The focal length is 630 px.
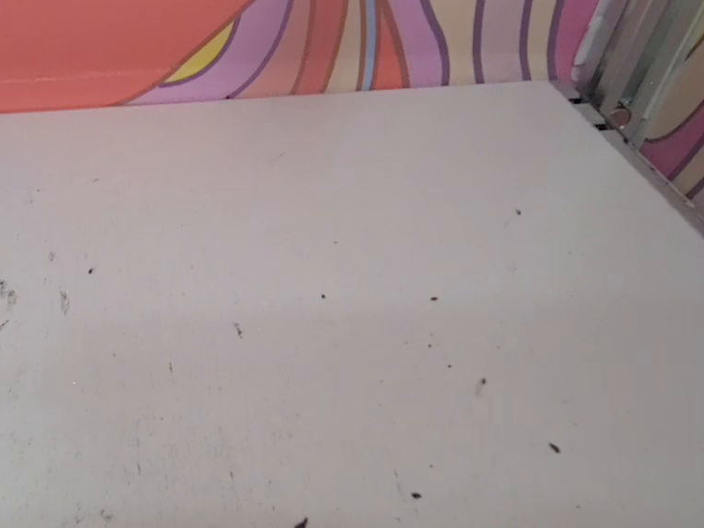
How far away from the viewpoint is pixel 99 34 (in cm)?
37.0

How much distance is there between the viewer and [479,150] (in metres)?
0.37

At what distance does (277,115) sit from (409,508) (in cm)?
23.2

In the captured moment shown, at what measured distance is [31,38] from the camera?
358 millimetres

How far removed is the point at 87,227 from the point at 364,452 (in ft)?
0.52

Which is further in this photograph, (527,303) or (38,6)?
(38,6)

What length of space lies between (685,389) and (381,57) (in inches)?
9.98

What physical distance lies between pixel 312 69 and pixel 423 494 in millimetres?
286

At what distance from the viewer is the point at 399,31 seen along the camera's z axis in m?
0.43

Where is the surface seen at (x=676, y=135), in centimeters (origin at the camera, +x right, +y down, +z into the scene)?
(17.4, -6.7, 46.1)

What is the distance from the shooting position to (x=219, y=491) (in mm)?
194

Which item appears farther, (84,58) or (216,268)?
(84,58)

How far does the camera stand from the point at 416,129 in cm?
37.7

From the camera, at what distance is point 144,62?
38.8 cm

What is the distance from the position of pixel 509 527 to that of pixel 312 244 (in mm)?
134

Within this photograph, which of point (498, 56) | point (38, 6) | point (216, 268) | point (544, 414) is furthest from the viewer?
point (498, 56)

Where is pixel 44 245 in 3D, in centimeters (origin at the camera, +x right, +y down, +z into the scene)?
(-13.9, -0.9, 26.5)

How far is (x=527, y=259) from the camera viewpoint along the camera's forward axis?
0.31m

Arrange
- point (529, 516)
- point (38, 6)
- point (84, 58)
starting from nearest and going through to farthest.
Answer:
point (529, 516)
point (38, 6)
point (84, 58)

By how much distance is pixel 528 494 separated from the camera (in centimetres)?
21.9

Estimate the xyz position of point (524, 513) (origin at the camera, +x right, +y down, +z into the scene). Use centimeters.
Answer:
(4.8, 7.2, 21.3)

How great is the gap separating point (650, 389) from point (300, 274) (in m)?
0.13

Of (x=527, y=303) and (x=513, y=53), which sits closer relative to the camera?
(x=527, y=303)
